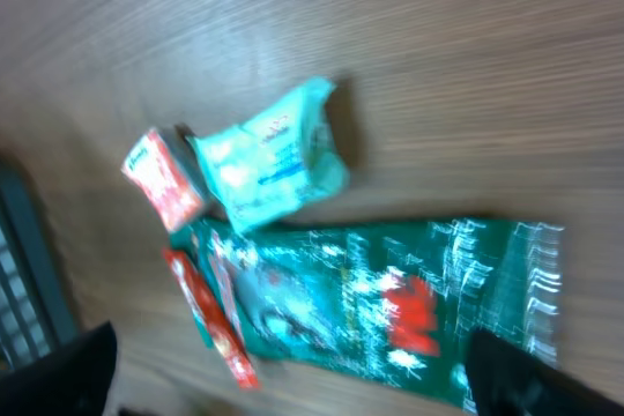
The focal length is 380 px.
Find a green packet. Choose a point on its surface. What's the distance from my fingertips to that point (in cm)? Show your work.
Where the fingertips would meet: at (290, 344), depth ≈ 9.5 cm
Green packet: at (359, 299), depth ≈ 26.2 cm
Forward = object depth - fingertip depth = 26.2 - 9.5 = 16.7 cm
Right of the fingertips ≈ 4.8 cm
Down from the fingertips ≈ 3.0 cm
Distance = √(forward² + right² + down²) = √(16.7² + 4.8² + 3.0²) = 17.6 cm
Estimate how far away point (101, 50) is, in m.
0.32
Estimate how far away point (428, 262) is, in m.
0.23
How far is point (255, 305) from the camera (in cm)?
31.6
